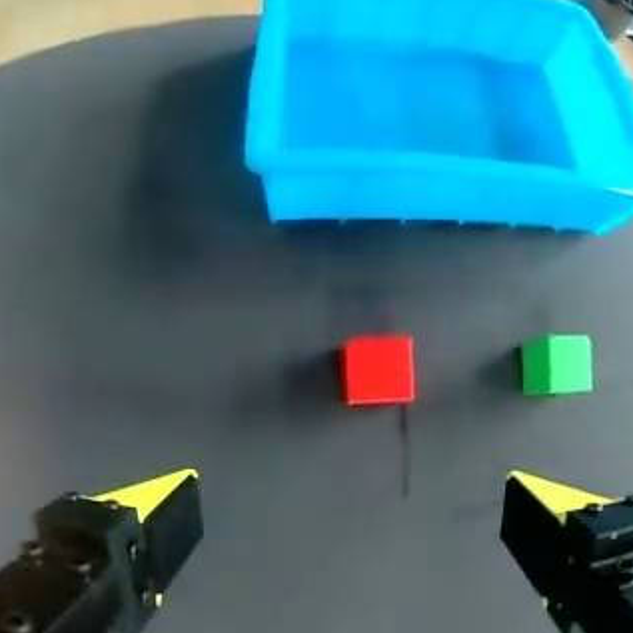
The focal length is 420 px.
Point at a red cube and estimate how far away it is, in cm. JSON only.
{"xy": [378, 360], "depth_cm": 19.0}
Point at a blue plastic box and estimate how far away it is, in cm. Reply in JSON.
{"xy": [422, 90], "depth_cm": 25.0}
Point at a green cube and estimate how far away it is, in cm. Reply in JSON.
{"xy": [556, 360], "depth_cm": 19.5}
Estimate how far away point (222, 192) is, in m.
0.228
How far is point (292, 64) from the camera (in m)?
0.244
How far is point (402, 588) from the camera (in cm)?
19.6
